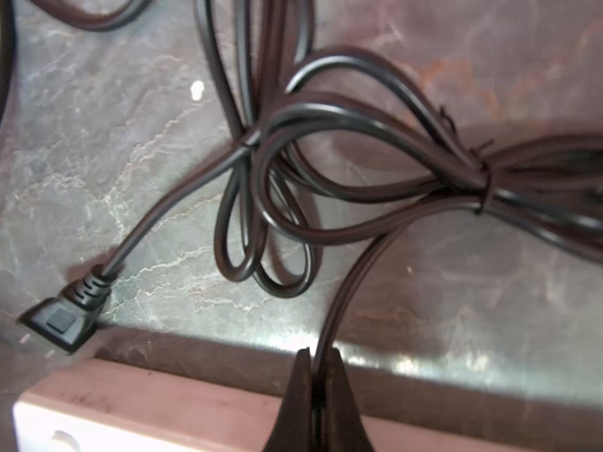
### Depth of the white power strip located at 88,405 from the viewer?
0.105 meters

